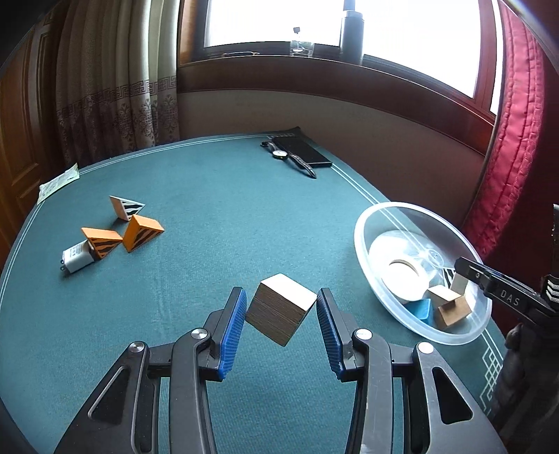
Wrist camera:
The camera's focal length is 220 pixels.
Taking depth into account, the spot at pixel (452, 247) and the spot at pixel (171, 272) are 403 millimetres apart.
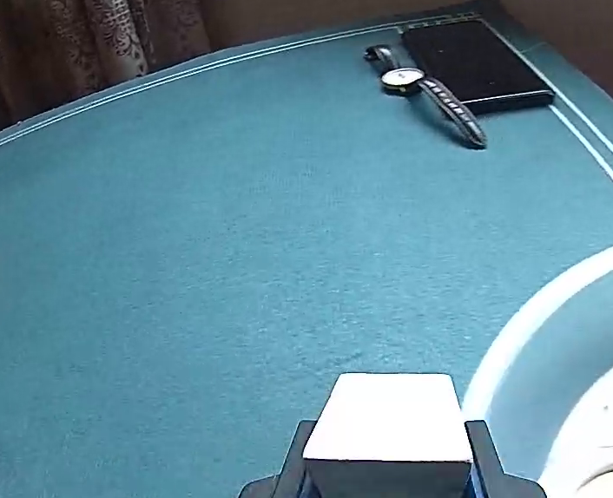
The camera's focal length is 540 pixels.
Taking depth into account, the spot at pixel (528, 206) and the spot at pixel (115, 212) are 260 millimetres apart.
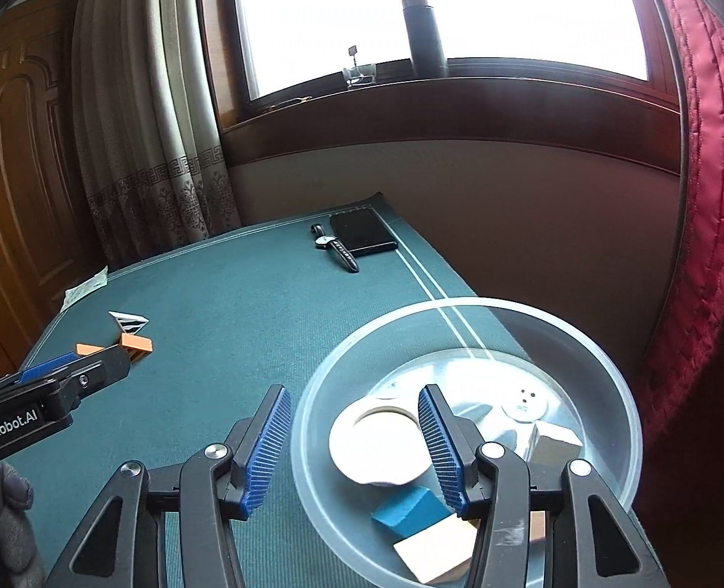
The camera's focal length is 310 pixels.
Taking depth into account, the spot at pixel (400, 227) and the spot at pixel (324, 534) are 438 millimetres apart.
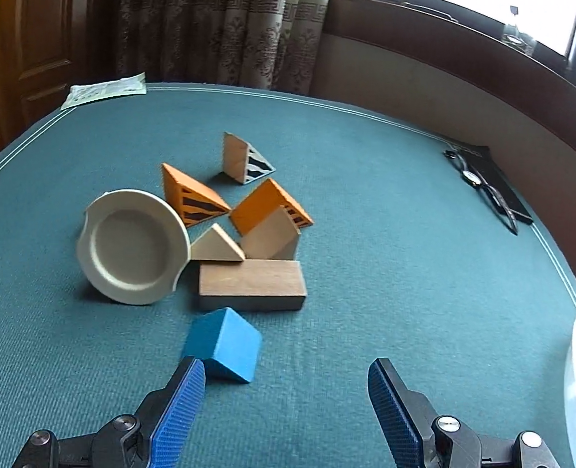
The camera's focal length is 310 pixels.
Taking depth into account, the spot at pixel (547, 262) and the spot at pixel (232, 25) are 756 millimetres apart.
